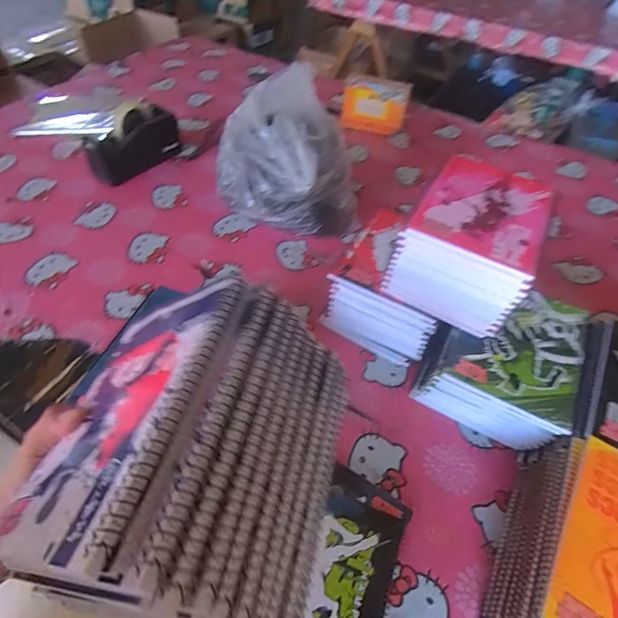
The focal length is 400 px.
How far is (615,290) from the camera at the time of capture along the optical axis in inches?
30.17

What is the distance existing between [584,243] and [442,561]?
0.723 metres

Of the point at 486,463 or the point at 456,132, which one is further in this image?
the point at 456,132

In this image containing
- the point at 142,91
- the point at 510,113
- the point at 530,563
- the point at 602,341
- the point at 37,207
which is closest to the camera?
the point at 530,563

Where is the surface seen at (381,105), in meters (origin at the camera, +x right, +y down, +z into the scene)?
(0.195, -0.546, 1.078)

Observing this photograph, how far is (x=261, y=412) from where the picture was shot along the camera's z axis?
24.8cm

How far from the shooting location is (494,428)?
1.787 ft

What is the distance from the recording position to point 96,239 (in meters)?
0.789

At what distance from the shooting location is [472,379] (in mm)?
488

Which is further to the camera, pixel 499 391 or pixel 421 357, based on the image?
pixel 421 357

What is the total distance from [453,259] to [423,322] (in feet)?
0.389

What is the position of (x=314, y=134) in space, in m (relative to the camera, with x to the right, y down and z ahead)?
(0.009, -0.308, 0.710)

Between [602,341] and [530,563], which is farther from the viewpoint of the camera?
[602,341]

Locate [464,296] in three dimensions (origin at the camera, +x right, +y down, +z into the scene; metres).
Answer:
(0.196, -0.015, 0.508)

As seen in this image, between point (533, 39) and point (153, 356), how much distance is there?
2.289m

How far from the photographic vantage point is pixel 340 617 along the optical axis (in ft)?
1.379

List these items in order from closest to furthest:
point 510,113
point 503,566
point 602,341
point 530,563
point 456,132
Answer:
point 530,563 → point 503,566 → point 602,341 → point 456,132 → point 510,113

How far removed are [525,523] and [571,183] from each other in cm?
87.6

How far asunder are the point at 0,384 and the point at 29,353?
2.19 inches

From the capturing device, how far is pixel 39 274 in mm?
723

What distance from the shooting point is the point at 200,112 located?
1164 mm

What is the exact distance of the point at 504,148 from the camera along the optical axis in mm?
1103

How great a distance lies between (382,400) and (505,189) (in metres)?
0.339
